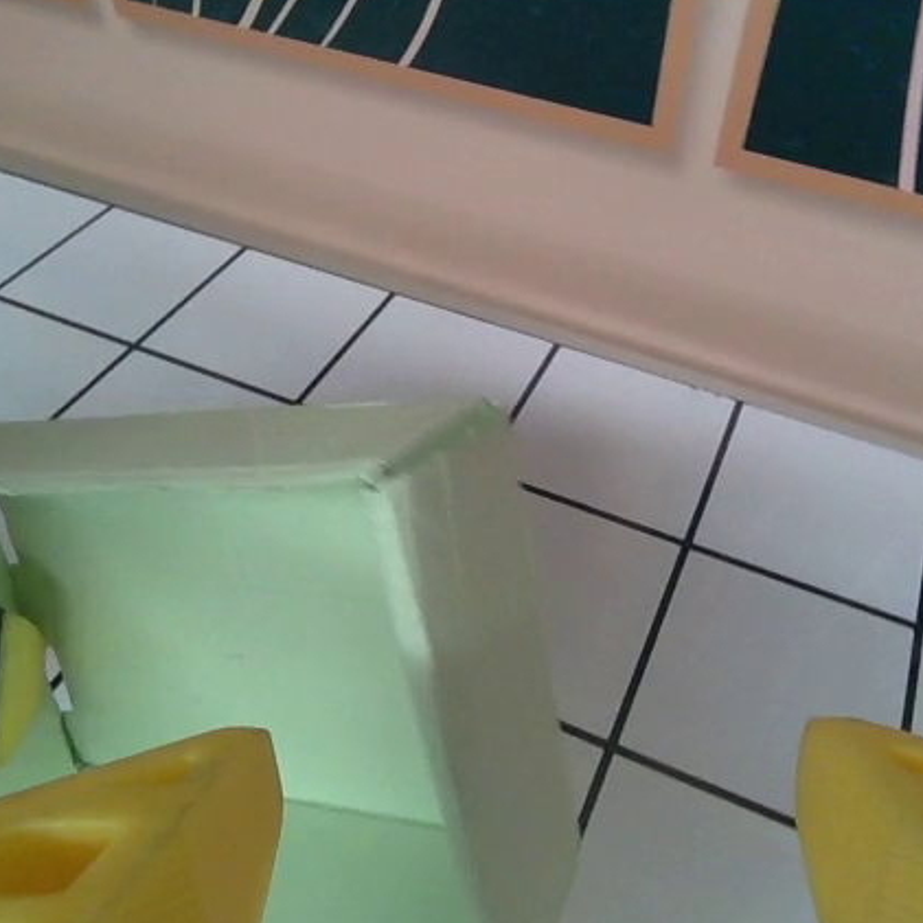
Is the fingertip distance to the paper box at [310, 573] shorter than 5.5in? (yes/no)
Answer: Yes.
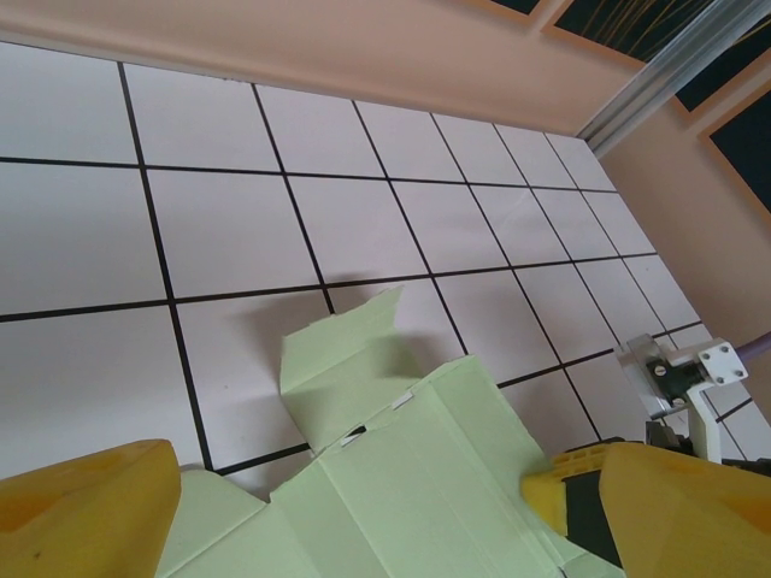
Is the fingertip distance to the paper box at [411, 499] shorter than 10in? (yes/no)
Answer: Yes.
